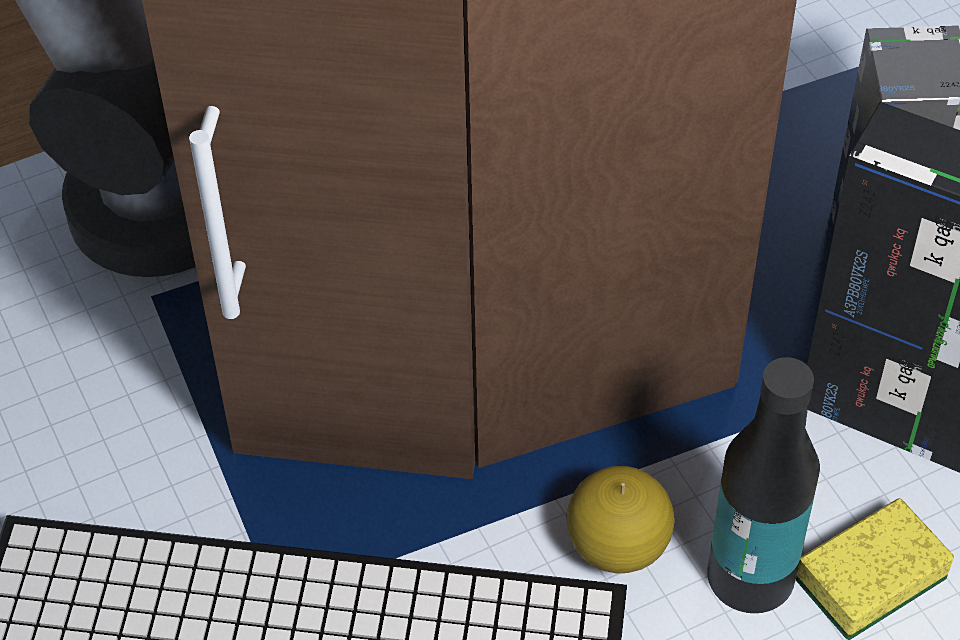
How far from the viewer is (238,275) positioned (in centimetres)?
123.2

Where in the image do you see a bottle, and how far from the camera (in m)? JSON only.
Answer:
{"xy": [766, 495], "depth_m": 1.224}

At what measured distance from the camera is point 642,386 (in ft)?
4.611

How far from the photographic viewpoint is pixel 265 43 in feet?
3.546

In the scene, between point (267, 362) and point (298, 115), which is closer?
point (298, 115)

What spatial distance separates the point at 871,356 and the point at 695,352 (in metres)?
0.123

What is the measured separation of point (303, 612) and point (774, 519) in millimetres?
322

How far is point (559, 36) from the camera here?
109.8cm

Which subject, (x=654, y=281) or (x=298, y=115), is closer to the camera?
(x=298, y=115)

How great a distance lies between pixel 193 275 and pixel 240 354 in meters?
0.220

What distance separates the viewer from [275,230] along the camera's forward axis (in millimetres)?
1209

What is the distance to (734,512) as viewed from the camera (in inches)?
49.38

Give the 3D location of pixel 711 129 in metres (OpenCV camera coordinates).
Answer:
(0.142, -0.117, 1.210)

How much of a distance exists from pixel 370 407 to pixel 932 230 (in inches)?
15.44

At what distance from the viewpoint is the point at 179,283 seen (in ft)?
4.978

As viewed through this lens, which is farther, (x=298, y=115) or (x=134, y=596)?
(x=134, y=596)

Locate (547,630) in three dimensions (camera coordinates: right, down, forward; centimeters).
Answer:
(4.5, 20.6, 131.2)

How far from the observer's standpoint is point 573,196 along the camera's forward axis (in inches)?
47.69
